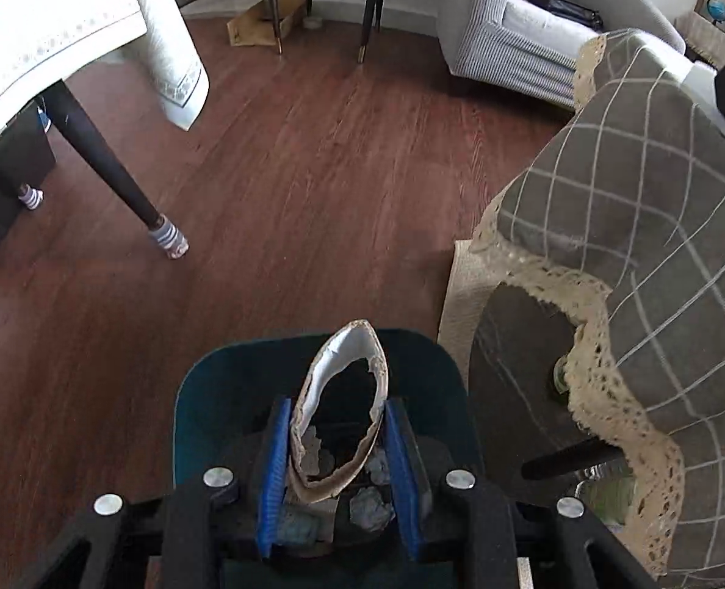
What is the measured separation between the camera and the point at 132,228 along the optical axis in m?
0.67

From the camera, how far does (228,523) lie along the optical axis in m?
0.06

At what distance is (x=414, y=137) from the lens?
89.7 centimetres

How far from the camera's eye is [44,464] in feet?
1.36

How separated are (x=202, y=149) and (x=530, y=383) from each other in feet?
2.79

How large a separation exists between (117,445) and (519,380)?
60.1 cm

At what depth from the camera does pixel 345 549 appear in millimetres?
423

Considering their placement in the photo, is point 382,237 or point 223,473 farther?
point 382,237

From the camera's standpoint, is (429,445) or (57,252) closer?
(429,445)

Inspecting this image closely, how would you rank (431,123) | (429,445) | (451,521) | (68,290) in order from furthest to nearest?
1. (431,123)
2. (68,290)
3. (429,445)
4. (451,521)

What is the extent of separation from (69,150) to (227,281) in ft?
2.54

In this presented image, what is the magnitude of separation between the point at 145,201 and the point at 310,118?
1.762 ft

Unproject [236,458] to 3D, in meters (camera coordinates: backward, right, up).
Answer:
(-0.085, -0.032, -0.041)

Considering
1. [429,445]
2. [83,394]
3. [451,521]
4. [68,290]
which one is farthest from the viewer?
[68,290]

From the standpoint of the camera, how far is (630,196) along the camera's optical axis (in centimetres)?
17.9

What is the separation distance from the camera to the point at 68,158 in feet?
2.58

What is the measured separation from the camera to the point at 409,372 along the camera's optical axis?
1.133 ft

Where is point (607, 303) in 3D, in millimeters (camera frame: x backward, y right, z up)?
(-188, 145, -3)

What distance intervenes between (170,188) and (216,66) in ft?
2.13

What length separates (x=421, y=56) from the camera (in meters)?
1.19

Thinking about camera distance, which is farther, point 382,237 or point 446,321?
point 382,237

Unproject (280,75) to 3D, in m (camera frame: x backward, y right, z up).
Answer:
(-1.027, -0.248, 0.700)

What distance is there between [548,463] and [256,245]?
592mm
